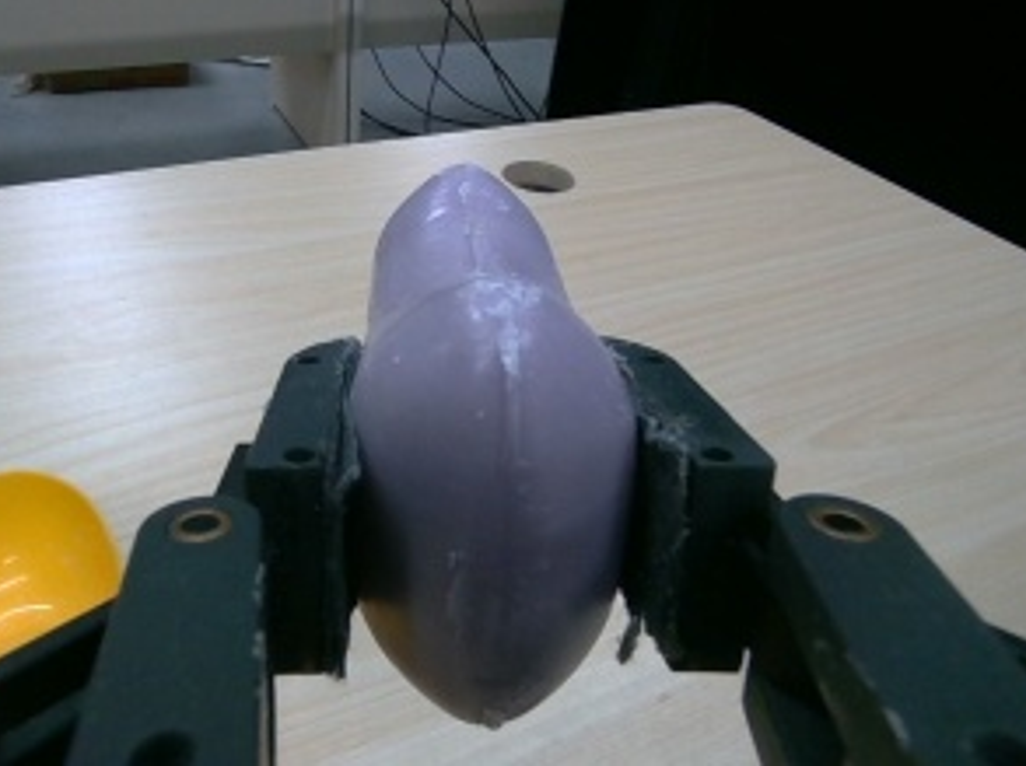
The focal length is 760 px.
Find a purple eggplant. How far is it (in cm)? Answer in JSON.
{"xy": [491, 410], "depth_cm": 7.3}
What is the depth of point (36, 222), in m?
0.43
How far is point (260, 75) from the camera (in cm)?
293.7
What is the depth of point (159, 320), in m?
0.37
